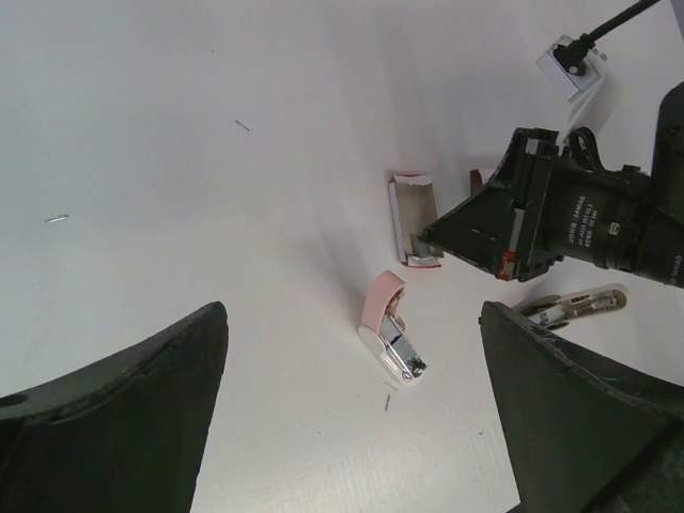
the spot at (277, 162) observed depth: 34.7 cm
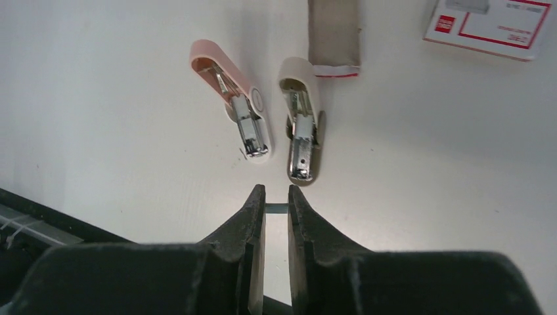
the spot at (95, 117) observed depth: 31.9 cm
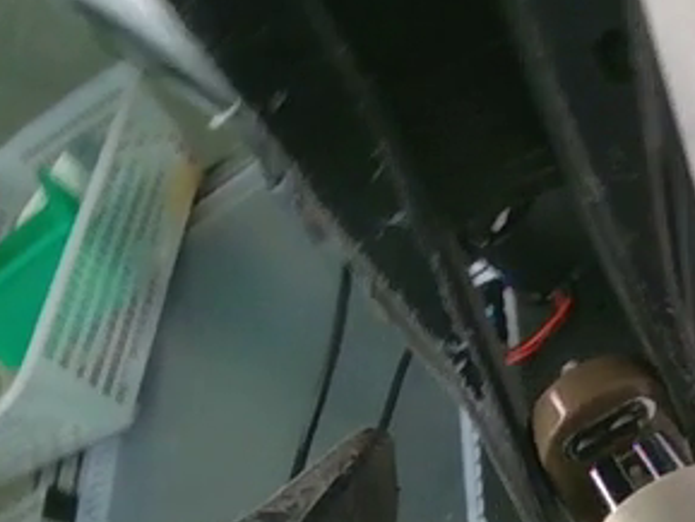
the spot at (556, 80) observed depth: 16.6 cm
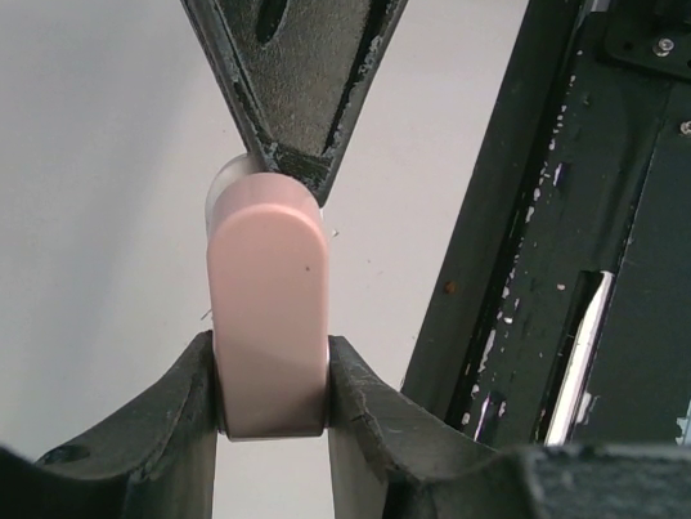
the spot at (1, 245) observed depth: 34.7 cm
